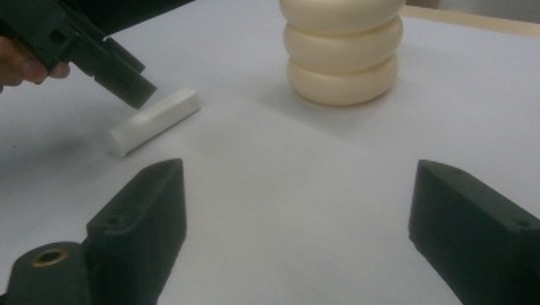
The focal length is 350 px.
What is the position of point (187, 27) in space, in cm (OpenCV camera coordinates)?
(-12.0, -18.2, 50.8)

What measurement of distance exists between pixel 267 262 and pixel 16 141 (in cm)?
28.1

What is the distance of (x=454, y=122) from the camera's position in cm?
28.3

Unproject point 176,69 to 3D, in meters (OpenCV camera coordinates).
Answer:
(-0.110, -0.097, 0.407)

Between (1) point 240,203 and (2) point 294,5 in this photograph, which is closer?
(1) point 240,203

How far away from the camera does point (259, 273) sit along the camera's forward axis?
19.8cm

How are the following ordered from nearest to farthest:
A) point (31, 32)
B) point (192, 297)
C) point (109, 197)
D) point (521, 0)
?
point (192, 297) < point (31, 32) < point (109, 197) < point (521, 0)

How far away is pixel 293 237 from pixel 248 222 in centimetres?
3.1

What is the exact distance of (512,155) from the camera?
9.75 inches

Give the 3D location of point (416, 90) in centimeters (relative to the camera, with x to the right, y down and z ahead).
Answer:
(13.5, -5.8, 32.3)

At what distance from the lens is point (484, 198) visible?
77 millimetres

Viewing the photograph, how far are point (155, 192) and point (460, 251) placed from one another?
0.234ft

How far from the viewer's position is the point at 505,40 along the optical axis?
37.7cm

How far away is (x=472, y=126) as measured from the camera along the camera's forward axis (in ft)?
0.91

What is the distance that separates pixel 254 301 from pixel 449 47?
1.125 ft

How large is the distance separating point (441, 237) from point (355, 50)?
213 mm

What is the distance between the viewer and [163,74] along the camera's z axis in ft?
1.31

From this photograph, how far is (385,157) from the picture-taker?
260mm

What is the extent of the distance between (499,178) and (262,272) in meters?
0.17

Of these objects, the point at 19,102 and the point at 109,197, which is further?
the point at 19,102

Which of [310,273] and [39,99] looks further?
[39,99]

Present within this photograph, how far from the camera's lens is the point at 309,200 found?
23.5 centimetres

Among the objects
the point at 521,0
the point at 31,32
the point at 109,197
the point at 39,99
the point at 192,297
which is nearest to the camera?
the point at 192,297
